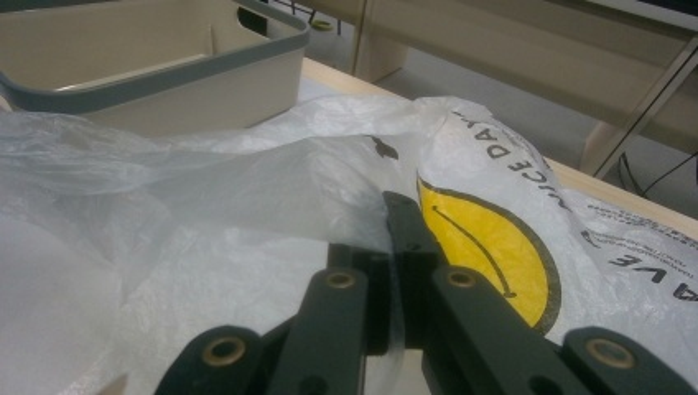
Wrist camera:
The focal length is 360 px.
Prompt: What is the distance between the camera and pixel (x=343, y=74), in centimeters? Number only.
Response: 51.0

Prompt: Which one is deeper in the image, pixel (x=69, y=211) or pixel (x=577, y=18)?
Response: pixel (x=577, y=18)

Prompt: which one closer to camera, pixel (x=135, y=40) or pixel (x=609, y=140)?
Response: pixel (x=135, y=40)

